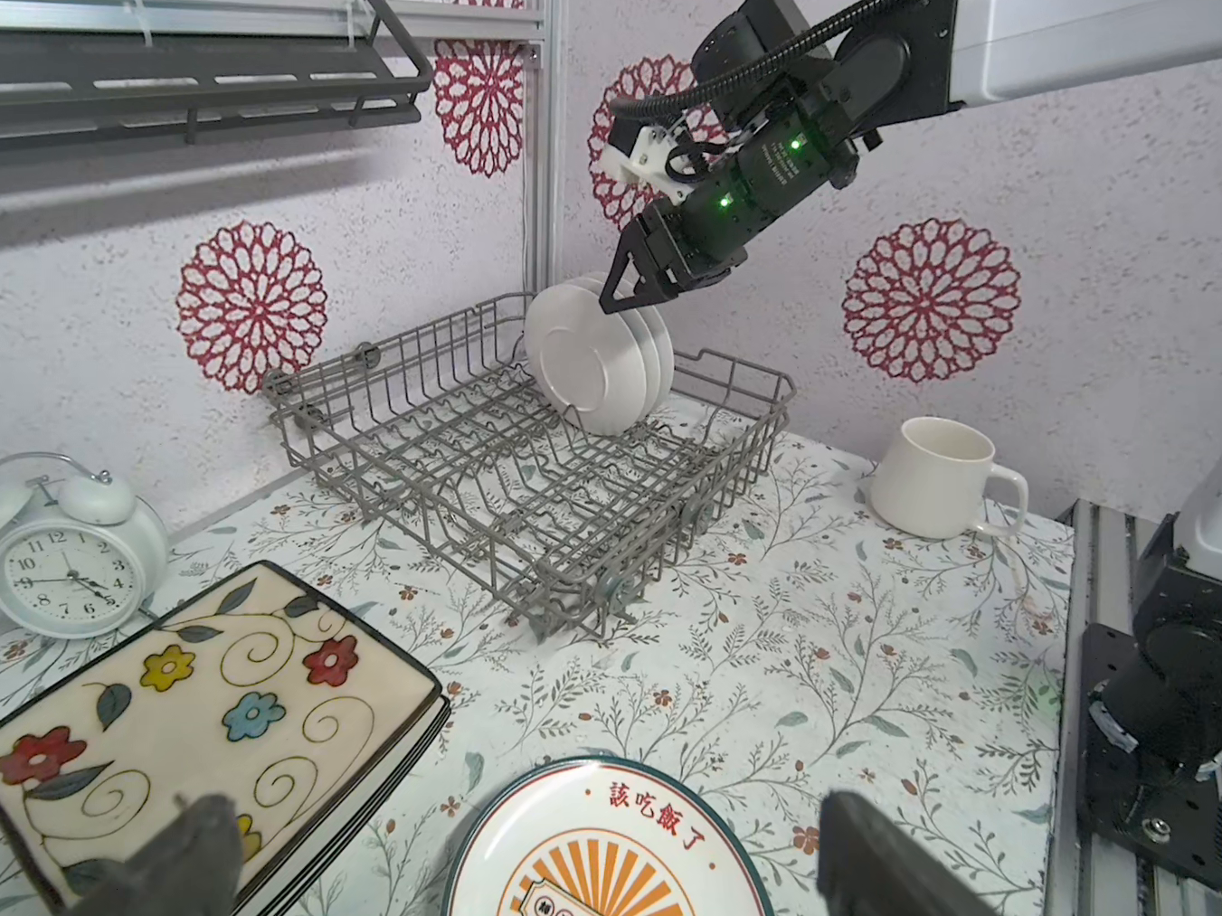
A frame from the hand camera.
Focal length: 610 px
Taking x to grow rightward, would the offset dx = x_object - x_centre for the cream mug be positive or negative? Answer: positive
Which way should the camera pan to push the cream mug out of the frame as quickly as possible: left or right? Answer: left
